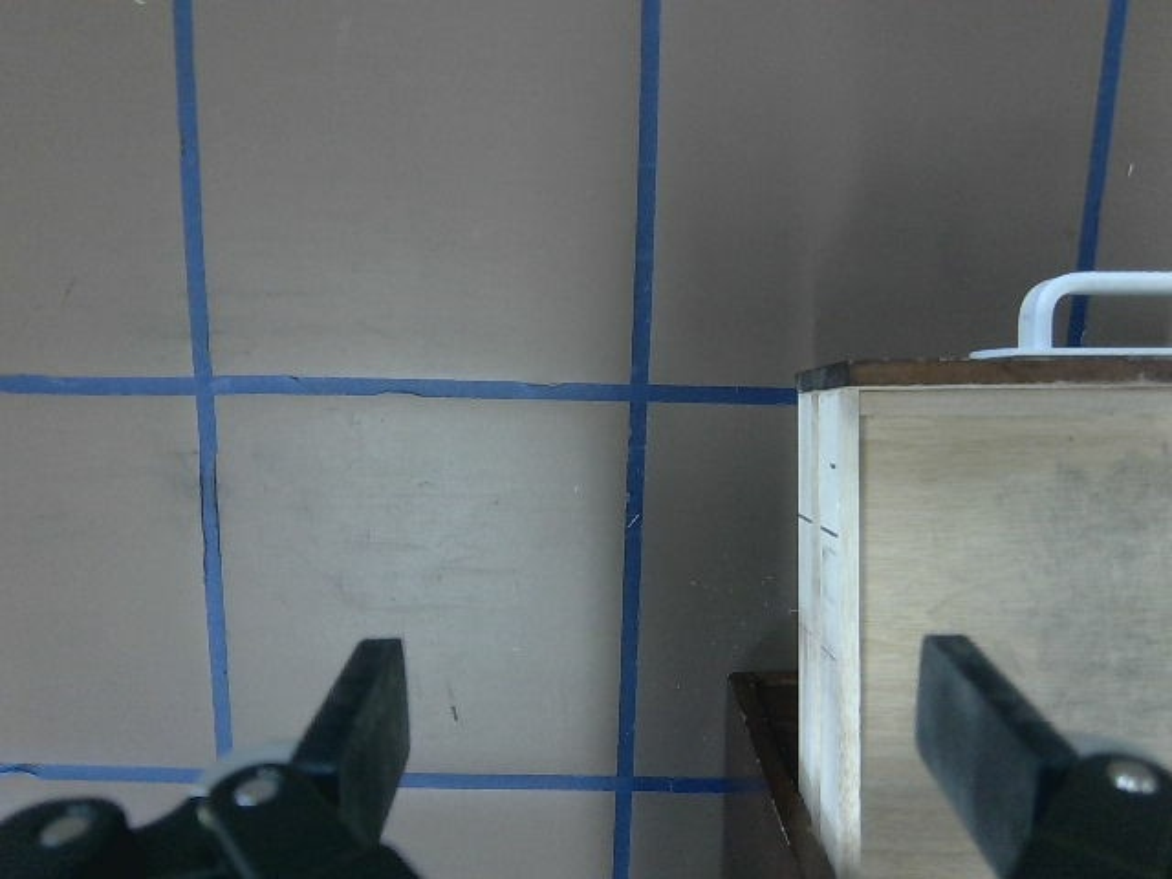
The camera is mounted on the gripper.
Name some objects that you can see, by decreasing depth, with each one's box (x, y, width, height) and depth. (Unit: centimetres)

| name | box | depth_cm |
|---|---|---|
| wooden cabinet | [798, 357, 374, 522] | 37.5 |
| white plastic handle | [971, 271, 201, 88] | 33.3 |

